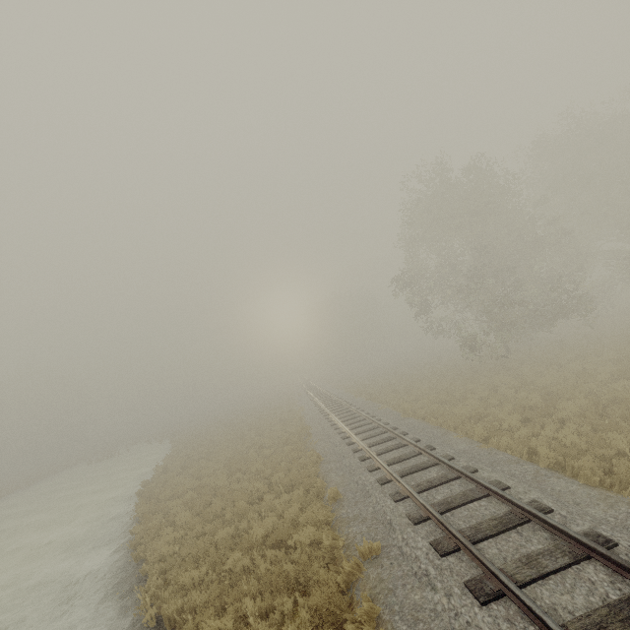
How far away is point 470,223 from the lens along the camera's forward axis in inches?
1006

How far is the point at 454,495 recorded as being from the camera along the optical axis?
25.4 ft

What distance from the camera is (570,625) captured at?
4039 mm

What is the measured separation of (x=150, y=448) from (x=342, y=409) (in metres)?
30.2

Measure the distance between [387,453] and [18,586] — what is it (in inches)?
600

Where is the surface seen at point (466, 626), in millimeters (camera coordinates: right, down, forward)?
(2177, 4489, 4539)

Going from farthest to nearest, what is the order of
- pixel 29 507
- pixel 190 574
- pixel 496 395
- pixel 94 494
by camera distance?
pixel 29 507
pixel 94 494
pixel 496 395
pixel 190 574

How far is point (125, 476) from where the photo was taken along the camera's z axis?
89.1 ft

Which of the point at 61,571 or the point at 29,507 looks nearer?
the point at 61,571

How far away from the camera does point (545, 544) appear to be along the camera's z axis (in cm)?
551

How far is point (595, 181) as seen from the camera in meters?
26.9

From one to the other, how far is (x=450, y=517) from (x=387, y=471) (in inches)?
128

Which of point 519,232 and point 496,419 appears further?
point 519,232

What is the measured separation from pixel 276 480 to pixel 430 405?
9.37 meters

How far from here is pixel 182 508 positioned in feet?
43.6

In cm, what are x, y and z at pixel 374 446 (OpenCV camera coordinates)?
(250, 551, 1322)

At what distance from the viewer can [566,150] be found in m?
27.7

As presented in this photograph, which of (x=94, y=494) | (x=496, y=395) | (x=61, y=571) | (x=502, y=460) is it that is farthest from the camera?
(x=94, y=494)

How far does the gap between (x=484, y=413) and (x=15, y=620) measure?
1811 cm

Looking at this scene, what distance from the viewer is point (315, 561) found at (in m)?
7.27

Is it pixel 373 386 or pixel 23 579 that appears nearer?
pixel 23 579
